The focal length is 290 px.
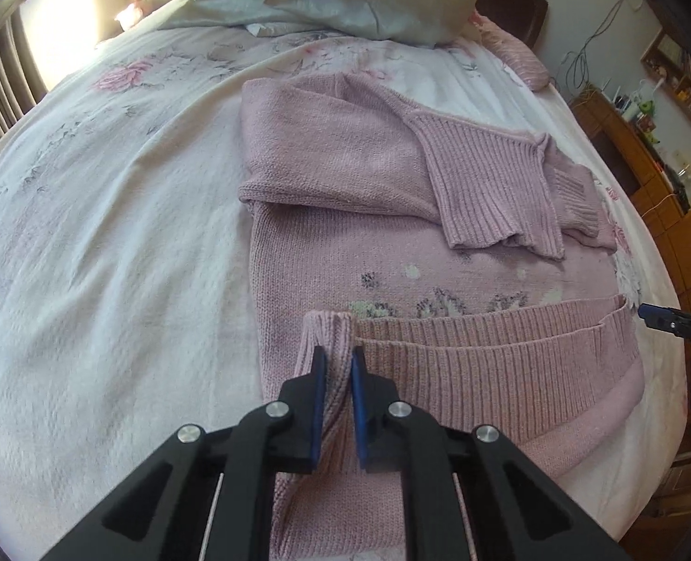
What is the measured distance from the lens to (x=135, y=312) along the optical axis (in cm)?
14.1

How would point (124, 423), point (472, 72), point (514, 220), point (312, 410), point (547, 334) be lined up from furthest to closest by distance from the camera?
1. point (472, 72)
2. point (514, 220)
3. point (547, 334)
4. point (124, 423)
5. point (312, 410)

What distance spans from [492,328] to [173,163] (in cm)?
28.0

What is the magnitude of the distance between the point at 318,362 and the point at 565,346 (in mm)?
215

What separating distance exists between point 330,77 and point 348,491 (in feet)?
1.14

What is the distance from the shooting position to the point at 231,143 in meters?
0.22

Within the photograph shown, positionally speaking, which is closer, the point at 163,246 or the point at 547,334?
the point at 163,246

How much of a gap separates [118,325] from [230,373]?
80 millimetres

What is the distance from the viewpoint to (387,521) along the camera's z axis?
0.11 metres

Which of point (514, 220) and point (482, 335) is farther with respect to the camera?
point (514, 220)

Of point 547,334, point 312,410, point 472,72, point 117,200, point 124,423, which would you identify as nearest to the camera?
point 312,410

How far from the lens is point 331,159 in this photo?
0.696ft

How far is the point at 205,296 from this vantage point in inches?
6.31

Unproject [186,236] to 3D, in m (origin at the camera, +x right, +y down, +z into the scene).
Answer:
(-0.109, -0.031, 0.173)

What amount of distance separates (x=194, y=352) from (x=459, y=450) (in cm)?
14.4

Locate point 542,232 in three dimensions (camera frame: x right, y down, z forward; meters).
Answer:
(0.197, -0.049, 0.234)

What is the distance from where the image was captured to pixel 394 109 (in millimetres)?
249

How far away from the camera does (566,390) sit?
16.8 cm

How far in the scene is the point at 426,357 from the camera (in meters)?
0.16

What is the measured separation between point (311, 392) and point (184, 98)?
1.027 ft

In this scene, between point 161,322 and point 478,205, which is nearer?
point 161,322

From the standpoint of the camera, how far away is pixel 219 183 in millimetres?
199

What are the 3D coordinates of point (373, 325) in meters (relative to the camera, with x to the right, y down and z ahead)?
(0.017, 0.027, 0.171)
